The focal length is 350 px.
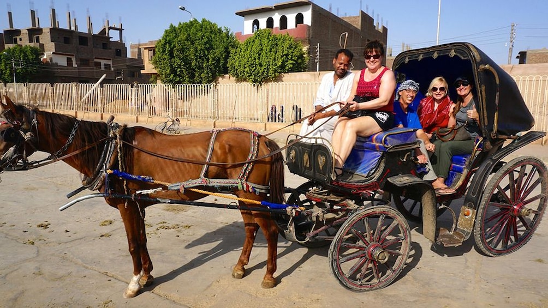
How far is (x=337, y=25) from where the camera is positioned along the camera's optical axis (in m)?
31.5

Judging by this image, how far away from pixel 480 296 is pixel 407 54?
9.59 ft

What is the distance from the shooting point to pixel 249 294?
3230 mm

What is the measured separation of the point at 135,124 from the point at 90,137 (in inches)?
649

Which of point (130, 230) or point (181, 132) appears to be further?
point (181, 132)

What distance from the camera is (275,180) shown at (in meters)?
3.48

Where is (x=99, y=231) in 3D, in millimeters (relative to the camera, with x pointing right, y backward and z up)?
(-2330, -4727, -1035)

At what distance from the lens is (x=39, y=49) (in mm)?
43062

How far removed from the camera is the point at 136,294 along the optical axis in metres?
3.22

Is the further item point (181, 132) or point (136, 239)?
point (181, 132)

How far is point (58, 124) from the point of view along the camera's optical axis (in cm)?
308

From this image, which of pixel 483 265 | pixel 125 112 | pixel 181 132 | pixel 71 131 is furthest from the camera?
pixel 125 112

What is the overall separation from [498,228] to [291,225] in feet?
8.58

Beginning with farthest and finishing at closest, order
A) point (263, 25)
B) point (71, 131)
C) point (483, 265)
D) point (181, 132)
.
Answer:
point (263, 25) → point (181, 132) → point (483, 265) → point (71, 131)

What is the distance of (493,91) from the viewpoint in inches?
145

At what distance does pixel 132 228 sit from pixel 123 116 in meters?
18.0

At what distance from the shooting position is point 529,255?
3.96 m

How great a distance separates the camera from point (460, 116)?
4.20 meters

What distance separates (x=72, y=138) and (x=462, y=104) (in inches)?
167

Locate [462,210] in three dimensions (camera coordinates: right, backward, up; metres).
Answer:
(2.01, -3.77, -0.61)

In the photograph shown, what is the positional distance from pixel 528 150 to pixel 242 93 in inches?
425

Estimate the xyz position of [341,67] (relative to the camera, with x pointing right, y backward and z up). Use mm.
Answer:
(726, -3811, 935)

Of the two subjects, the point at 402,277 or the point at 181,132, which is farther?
the point at 181,132
